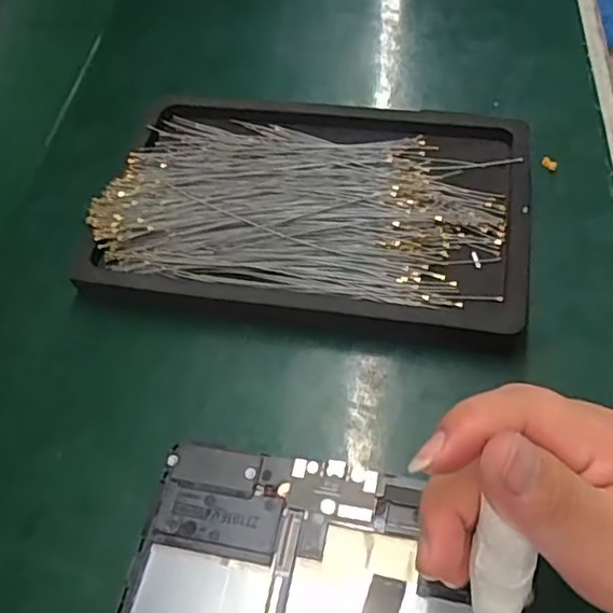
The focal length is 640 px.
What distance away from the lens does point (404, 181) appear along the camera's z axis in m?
0.359

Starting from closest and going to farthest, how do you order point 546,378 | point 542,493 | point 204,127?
point 542,493, point 546,378, point 204,127

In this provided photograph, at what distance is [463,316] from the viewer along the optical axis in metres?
0.314

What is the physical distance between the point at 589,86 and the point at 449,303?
21.0 cm

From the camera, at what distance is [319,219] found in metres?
0.348

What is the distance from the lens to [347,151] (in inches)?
14.99

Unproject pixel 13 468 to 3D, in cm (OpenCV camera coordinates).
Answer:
(-14.1, 7.8, 31.8)

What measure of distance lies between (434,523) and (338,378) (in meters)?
0.125

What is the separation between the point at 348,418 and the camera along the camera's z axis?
0.313 m

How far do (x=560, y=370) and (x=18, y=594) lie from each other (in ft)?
0.886

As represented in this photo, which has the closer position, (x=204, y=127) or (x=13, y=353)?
(x=13, y=353)

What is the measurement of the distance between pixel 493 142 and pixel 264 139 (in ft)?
0.472

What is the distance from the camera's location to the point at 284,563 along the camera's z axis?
255 millimetres

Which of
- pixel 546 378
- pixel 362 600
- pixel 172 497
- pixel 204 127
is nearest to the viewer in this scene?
pixel 362 600

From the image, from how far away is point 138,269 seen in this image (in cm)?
35.4

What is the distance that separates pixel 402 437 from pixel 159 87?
32.0 centimetres

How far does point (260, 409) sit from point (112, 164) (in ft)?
0.673

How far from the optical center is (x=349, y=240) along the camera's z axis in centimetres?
34.2

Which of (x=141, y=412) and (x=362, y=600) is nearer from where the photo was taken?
(x=362, y=600)

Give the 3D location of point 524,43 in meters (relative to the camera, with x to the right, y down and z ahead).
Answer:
(0.160, -0.193, 0.452)

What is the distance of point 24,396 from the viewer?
13.16 inches

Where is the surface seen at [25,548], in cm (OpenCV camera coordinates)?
(-12.7, 10.9, 29.9)

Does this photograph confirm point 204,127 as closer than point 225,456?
No
